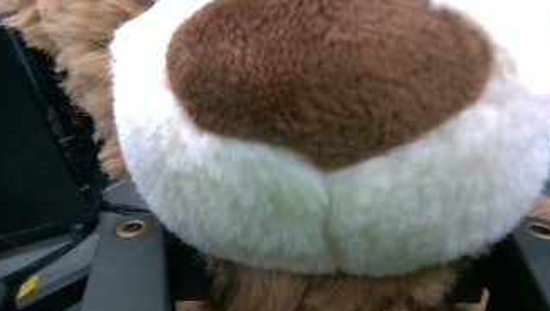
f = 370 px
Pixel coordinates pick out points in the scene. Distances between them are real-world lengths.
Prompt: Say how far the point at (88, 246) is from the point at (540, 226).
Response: 174 centimeters

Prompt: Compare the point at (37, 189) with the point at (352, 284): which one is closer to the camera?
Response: the point at (352, 284)

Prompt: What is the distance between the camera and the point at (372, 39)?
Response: 5 centimeters

